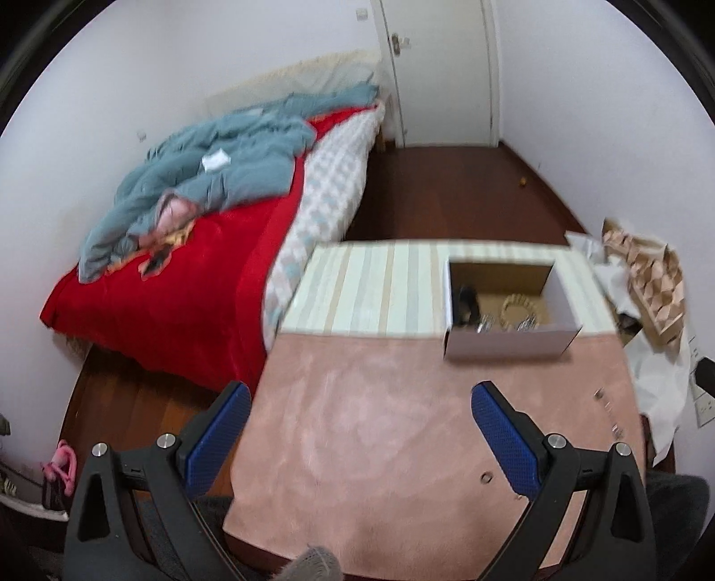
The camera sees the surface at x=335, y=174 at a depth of 755 mm.
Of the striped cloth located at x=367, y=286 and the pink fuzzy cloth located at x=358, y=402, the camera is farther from the striped cloth.
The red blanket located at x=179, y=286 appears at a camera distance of 476 mm.
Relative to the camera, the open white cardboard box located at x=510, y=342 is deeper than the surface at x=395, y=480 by 39 mm.
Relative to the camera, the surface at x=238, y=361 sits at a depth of 485 mm.
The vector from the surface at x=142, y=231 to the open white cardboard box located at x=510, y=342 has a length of 1004 mm.
